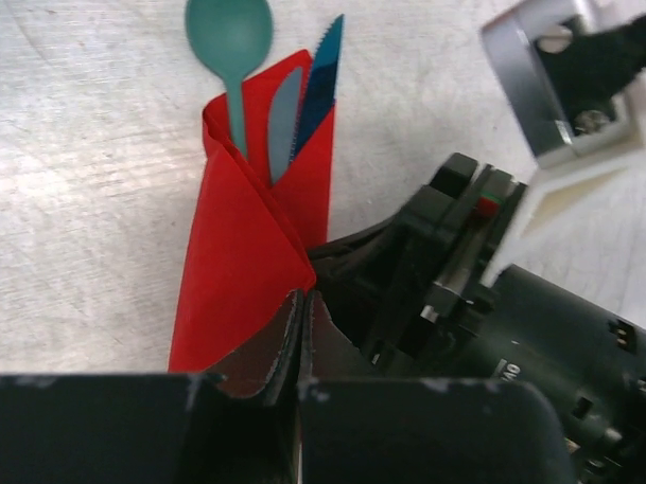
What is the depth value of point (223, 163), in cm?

Close to 20.2 cm.

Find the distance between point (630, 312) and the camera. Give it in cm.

I'd estimate 31.9 cm.

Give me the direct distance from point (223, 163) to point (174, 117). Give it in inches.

Estimated: 1.4 in.

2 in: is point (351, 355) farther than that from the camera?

Yes.

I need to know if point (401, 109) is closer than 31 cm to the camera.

Yes.

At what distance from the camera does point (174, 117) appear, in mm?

Estimated at 207 mm.

